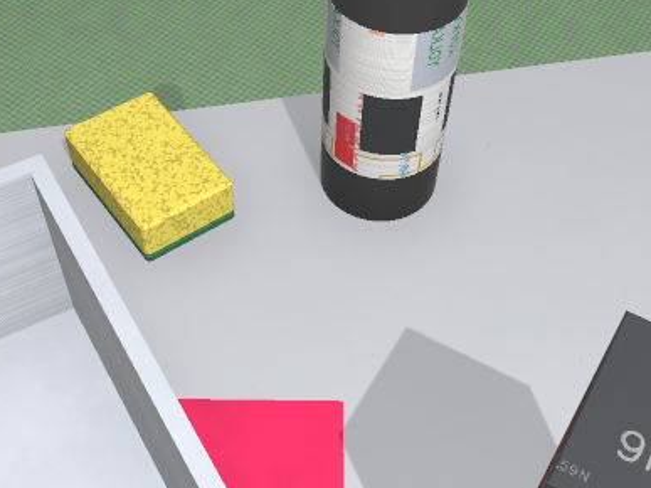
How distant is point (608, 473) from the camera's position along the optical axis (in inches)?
11.09

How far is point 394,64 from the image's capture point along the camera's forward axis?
0.51m

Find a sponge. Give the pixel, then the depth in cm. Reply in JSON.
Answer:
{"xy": [150, 175], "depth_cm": 59.0}

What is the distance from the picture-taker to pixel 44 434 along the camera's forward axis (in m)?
0.52

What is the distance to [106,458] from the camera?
0.51m

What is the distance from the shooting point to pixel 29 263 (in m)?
0.52

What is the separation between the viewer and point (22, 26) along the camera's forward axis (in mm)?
2132

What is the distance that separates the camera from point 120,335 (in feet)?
1.37
